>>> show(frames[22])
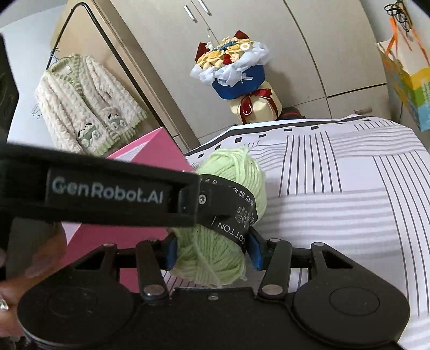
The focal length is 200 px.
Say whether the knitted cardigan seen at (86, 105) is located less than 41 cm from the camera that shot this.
No
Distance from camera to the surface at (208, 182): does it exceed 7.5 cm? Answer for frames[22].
Yes
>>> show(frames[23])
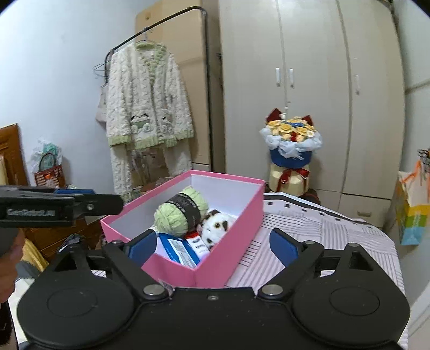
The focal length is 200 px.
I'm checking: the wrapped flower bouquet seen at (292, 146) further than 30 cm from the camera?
Yes
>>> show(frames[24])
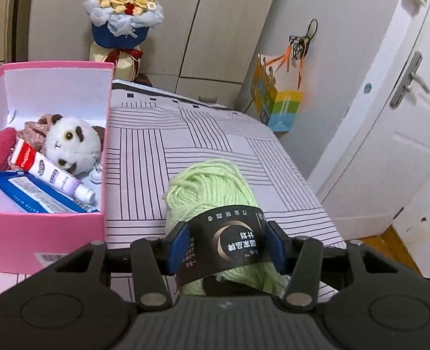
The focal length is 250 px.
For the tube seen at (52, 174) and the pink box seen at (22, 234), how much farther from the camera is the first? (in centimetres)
9.8 cm
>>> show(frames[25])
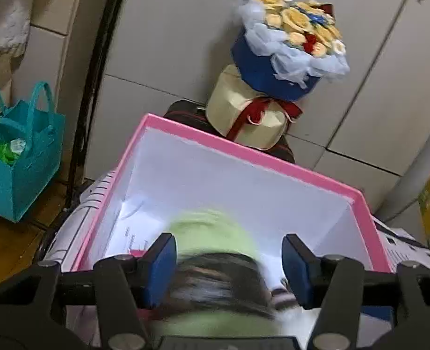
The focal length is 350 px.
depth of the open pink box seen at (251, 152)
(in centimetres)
28.6 cm
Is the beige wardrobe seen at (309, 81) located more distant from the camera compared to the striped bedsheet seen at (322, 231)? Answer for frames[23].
Yes
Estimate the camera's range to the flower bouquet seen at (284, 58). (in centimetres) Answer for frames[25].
61.7 cm
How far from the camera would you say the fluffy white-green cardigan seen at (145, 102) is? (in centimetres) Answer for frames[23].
100.2 cm
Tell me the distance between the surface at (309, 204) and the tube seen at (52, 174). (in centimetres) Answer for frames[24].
39.6 cm
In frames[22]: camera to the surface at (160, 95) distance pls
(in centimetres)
112.1 cm
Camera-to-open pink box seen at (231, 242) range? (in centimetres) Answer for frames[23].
29.5 cm
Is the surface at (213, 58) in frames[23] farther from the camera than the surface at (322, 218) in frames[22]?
Yes
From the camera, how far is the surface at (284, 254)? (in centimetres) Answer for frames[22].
8.1 cm
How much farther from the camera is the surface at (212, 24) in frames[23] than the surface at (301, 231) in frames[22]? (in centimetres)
89.9 cm
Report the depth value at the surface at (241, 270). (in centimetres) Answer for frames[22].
12.2 cm
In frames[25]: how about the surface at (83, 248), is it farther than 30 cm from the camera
No
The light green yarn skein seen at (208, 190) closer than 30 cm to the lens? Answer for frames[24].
Yes
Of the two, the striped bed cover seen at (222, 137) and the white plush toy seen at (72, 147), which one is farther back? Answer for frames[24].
The striped bed cover
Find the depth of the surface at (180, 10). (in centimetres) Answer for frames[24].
86.3 cm
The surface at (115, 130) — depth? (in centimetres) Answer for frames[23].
91.8 cm
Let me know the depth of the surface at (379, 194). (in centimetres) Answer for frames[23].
83.9 cm
